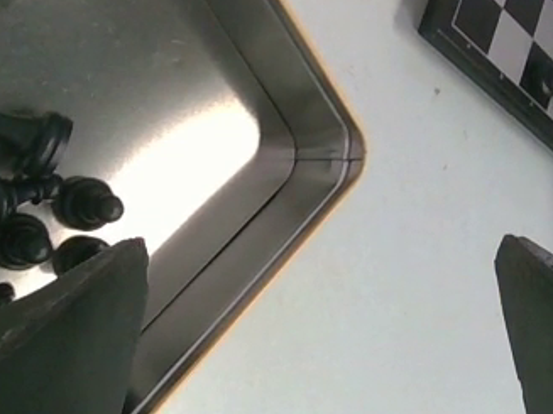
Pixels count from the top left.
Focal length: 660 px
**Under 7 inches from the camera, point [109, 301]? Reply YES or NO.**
YES

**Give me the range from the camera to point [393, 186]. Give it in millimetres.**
374 millimetres or so.

